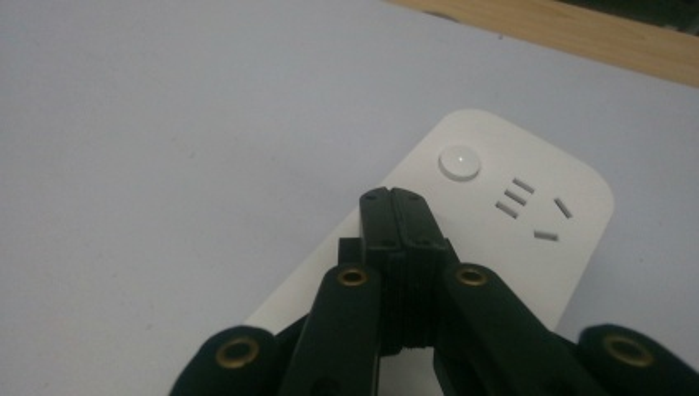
> will need to grip the round button, how wide is it
Use cm. Number only.
1.4
